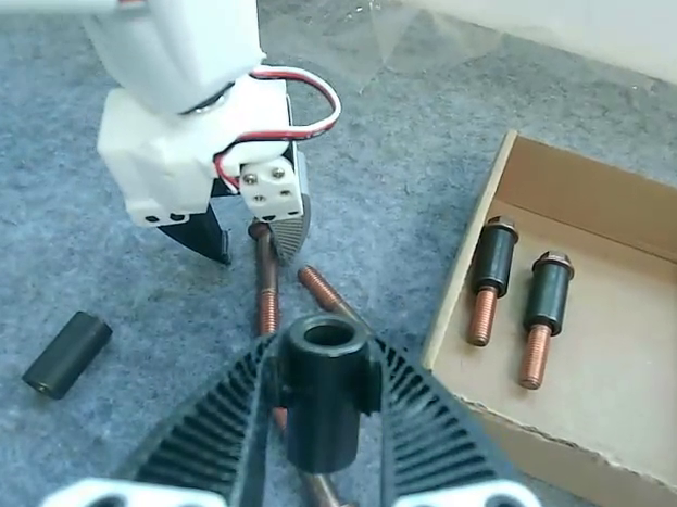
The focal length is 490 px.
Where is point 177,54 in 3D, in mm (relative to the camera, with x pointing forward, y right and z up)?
(144, -47, 58)

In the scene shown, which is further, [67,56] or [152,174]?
[67,56]

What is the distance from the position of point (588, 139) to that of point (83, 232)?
330mm

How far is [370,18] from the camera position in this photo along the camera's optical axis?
1.367ft

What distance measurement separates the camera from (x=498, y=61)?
39.6 cm

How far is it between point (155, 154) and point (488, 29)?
0.356 meters

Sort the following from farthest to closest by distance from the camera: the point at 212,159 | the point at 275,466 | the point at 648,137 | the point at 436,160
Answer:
the point at 648,137 > the point at 436,160 > the point at 275,466 > the point at 212,159

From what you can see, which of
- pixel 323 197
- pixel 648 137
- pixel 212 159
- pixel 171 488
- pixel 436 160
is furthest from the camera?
pixel 648 137

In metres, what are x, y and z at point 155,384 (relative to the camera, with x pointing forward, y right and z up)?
(0.219, -0.080, -0.058)

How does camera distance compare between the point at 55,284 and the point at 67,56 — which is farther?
the point at 67,56

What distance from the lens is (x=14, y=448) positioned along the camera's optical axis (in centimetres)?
19.9

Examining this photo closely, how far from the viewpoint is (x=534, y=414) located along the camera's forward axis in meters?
0.221

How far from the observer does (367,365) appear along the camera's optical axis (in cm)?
11.2

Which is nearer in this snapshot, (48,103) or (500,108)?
(48,103)

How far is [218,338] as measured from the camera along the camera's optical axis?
23.4 cm

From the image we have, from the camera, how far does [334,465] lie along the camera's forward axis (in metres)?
0.120

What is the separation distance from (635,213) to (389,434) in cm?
24.1

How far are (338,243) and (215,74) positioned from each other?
135 millimetres

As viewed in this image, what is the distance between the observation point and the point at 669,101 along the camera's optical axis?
14.99 inches

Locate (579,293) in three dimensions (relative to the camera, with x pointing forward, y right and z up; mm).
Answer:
(261, 130, -22)

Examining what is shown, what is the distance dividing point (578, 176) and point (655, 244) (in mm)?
63

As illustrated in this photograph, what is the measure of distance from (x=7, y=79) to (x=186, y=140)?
0.252 meters

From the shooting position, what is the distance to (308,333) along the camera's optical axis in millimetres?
115
